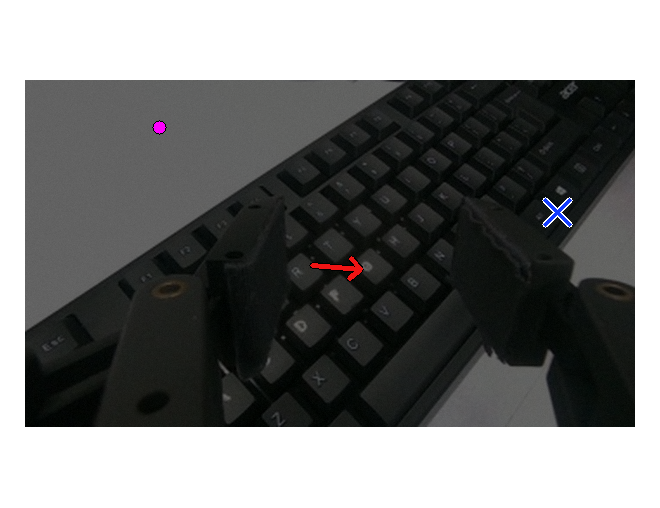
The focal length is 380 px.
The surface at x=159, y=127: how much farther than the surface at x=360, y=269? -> Approximately 7.0 centimetres.
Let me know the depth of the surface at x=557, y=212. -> Approximately 18.5 centimetres.
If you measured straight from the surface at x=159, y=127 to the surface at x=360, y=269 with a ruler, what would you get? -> Approximately 15.7 centimetres.
